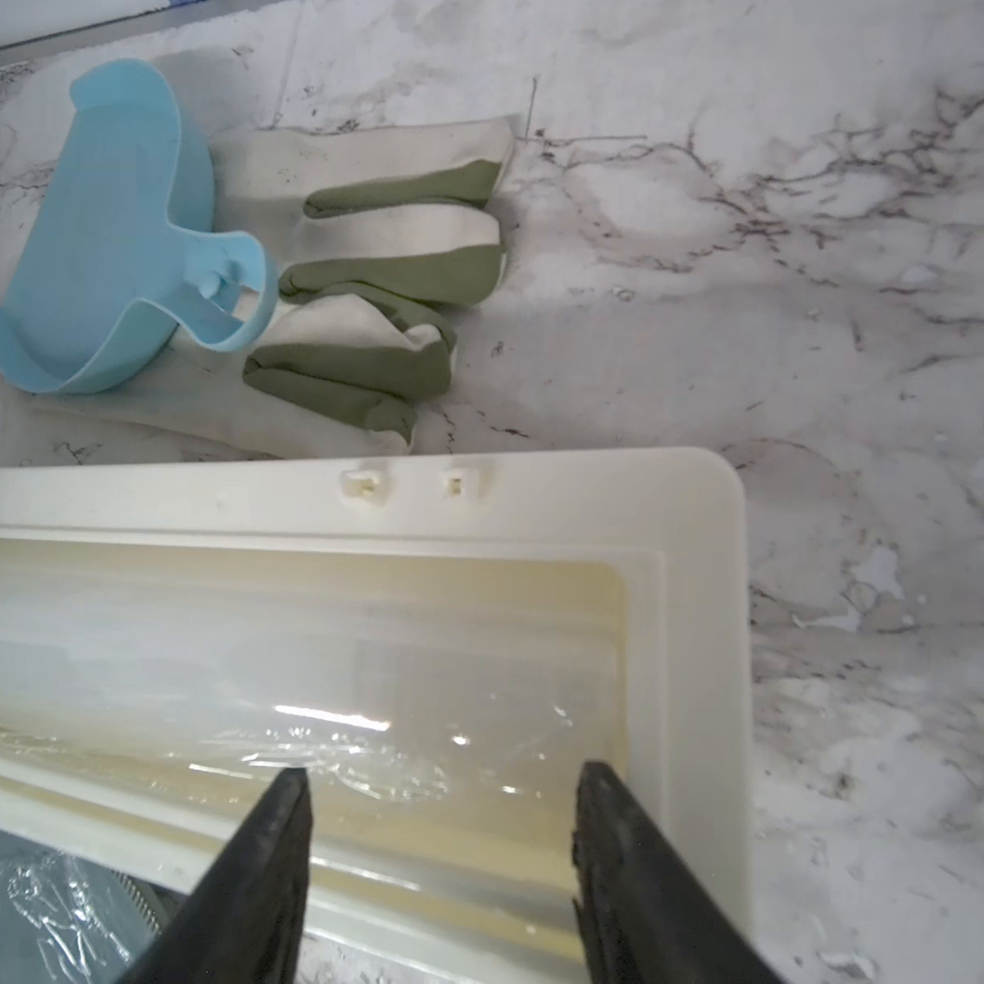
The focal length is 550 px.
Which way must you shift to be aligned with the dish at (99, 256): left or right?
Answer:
left
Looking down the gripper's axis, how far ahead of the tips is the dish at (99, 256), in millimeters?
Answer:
approximately 221 millimeters
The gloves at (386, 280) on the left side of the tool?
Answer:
yep
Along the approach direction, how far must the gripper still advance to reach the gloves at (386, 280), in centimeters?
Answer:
approximately 15.2 centimeters
